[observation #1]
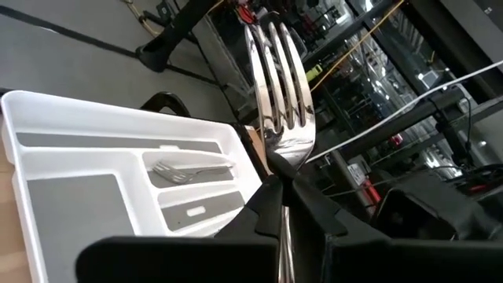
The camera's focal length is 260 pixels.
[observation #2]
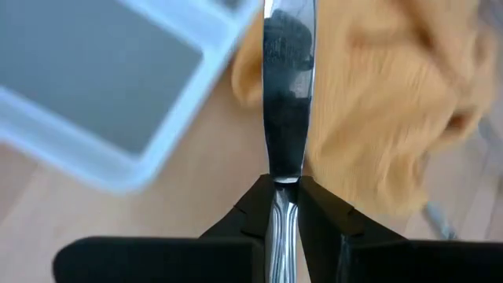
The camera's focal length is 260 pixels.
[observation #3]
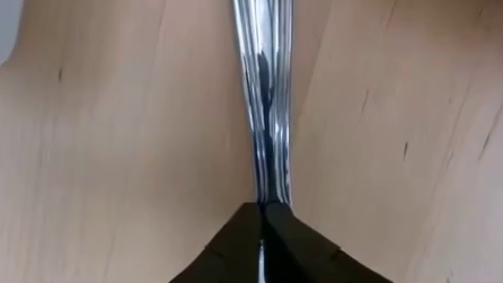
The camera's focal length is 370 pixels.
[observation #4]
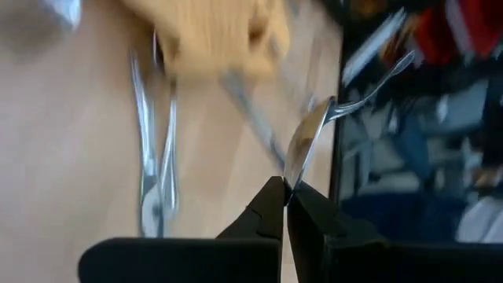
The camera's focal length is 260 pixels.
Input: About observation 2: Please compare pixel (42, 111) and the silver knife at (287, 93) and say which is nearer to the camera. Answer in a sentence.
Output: The silver knife at (287, 93) is nearer the lens.
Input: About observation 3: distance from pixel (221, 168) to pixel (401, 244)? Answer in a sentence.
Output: The distance is about 60 mm.
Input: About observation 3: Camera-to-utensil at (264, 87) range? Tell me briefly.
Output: Close to 102 mm.
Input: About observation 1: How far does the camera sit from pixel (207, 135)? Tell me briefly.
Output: About 523 mm.
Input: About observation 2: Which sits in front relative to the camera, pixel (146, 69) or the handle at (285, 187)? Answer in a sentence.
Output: I'd say the handle at (285, 187).
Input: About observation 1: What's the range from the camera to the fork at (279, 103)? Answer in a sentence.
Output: The camera is 107 mm from the fork at (279, 103).
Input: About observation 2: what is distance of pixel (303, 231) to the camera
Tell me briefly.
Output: Estimated at 87 mm.
